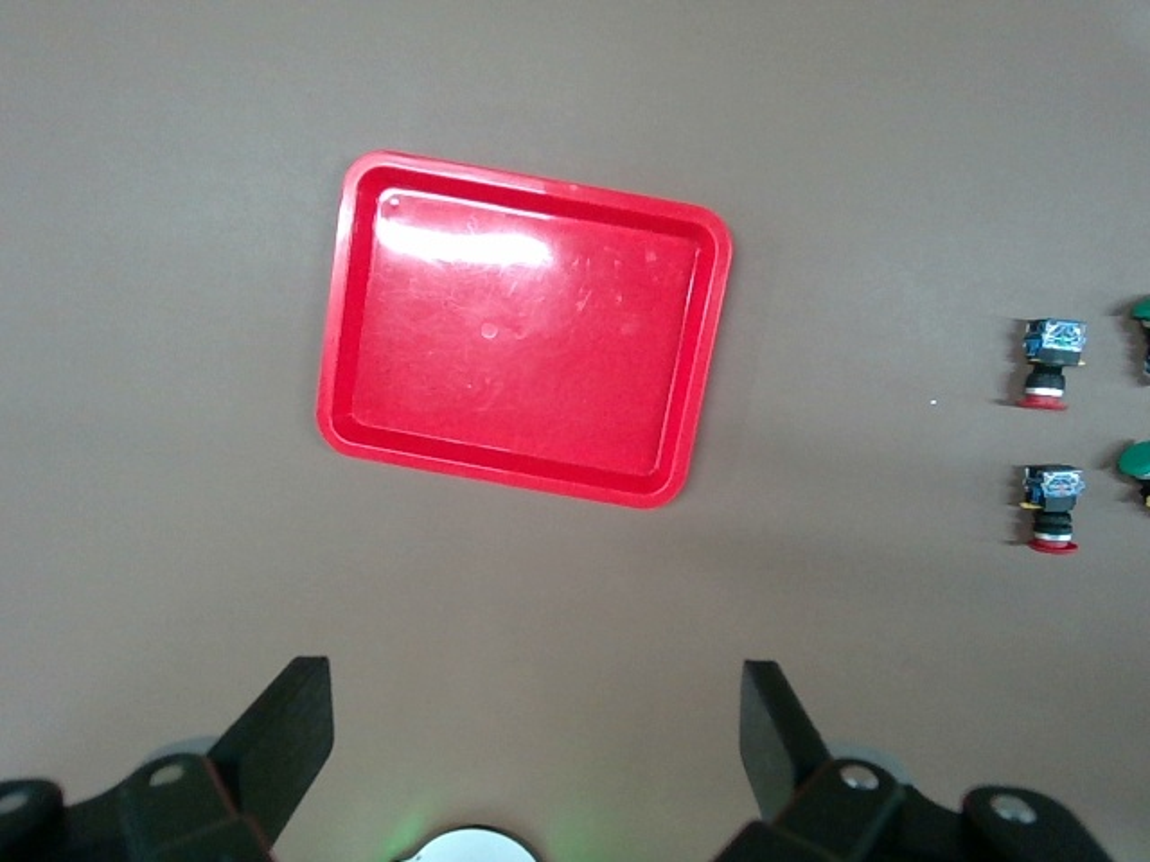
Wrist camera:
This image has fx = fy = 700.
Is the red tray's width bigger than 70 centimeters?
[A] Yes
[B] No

B

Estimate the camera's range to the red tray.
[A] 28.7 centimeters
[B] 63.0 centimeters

B

